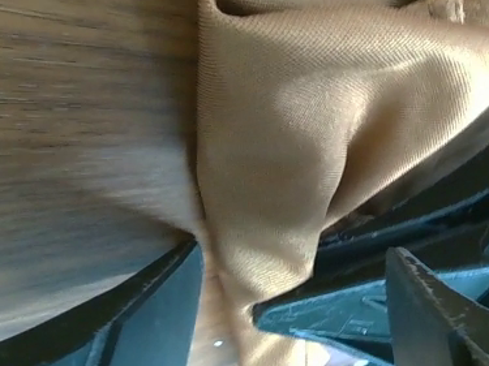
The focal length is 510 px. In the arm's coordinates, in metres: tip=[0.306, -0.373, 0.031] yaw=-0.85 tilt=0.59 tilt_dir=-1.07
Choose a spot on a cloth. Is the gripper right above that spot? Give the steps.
Cloth: at (376, 14)
Where the gripper would land: (290, 253)
Gap right in the picture ≈ 0.019 m
Gap up in the picture ≈ 0.078 m
Picture right, in the arm's axes = (cos(yaw), sin(yaw)) = (cos(-0.85), sin(-0.85)) = (0.660, -0.751)
Picture up, in the arm's axes = (-sin(yaw), cos(yaw)) = (0.751, 0.660)
Move = gap right × picture right + gap up × picture up = 0.019 × (0.660, -0.751) + 0.078 × (0.751, 0.660) = (0.071, 0.037) m
Goal = tip + move = (0.306, -0.373) + (0.071, 0.037) = (0.377, -0.336) m
Length of the move = √(0.071² + 0.037²) = 0.080 m
Lined up (within 0.02 m)? 0.080 ≥ 0.02, so no
